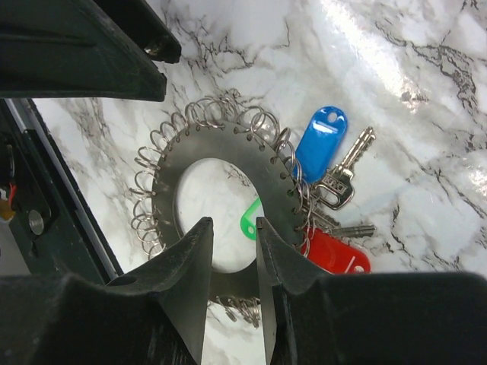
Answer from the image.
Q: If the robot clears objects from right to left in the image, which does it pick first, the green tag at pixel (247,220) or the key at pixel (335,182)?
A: the key
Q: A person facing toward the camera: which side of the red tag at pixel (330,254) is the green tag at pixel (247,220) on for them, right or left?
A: right
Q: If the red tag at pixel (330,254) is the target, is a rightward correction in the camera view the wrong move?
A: no
